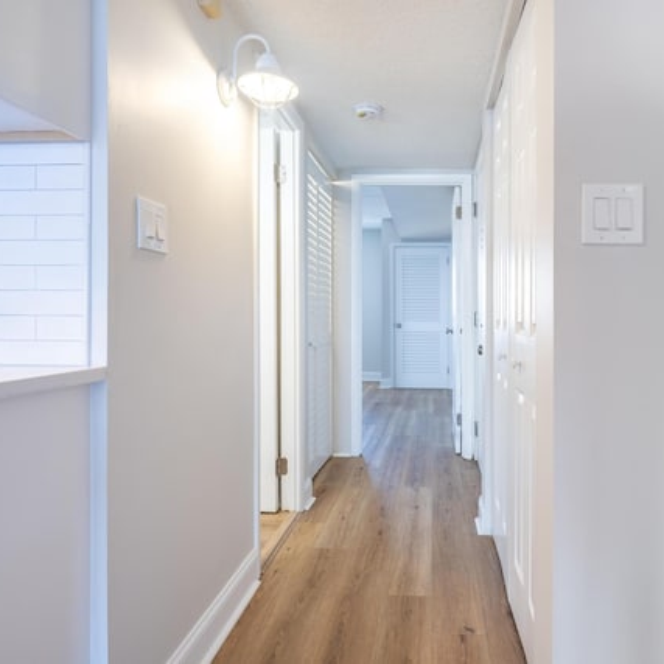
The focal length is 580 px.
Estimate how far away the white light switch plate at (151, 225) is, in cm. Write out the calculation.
Opposite edges: (151, 199), (152, 251)
Actual size ≈ 12.6 cm
Size in pixels = √((152 − 151)² + (251 − 199)²) = 52 px
Depth = focal length × actual size ÷ size in pixels = 580 × 12.6 ÷ 52 = 140.5 cm
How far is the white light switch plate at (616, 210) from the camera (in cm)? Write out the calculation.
Opposite edges: (581, 215), (644, 216)
Actual size ≈ 12.8 cm
Size in pixels = √((644 − 581)² + (216 − 215)²) = 63 px
Depth = focal length × actual size ÷ size in pixels = 580 × 12.8 ÷ 63 = 117.8 cm
